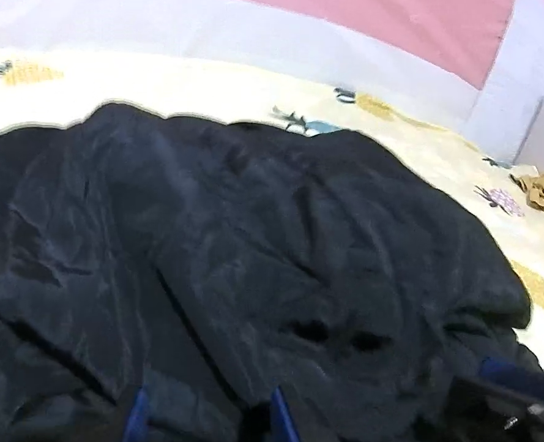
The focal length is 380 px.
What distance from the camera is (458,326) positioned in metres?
0.255

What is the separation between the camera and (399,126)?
2.874 ft

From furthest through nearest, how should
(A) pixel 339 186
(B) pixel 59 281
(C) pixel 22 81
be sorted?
1. (C) pixel 22 81
2. (A) pixel 339 186
3. (B) pixel 59 281

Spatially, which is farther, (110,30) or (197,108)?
(110,30)

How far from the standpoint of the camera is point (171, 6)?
2.159 ft

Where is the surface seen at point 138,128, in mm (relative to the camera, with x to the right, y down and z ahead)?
(-80, -60, 220)

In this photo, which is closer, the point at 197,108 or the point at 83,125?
the point at 83,125

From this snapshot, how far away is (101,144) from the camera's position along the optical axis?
0.655ft

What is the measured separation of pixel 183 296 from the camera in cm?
15.2

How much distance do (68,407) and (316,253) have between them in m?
0.134

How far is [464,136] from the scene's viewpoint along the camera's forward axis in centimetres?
107.1

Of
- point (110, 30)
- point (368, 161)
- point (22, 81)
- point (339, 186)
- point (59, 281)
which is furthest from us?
point (110, 30)

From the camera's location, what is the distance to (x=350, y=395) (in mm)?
152

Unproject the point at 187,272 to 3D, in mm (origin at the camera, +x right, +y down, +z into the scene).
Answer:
(-36, 21, 157)

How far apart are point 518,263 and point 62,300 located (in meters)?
0.627

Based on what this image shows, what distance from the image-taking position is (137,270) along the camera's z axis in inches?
6.25

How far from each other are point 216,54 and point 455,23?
65.0 centimetres

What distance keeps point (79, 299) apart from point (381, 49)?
915mm

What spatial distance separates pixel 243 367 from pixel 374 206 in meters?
0.150

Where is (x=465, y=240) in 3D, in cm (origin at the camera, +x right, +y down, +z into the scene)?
(16.0, 0.9, 28.3)

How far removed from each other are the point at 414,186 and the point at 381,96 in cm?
71.4

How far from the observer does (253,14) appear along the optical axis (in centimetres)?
72.0

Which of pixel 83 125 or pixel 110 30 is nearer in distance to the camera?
pixel 83 125
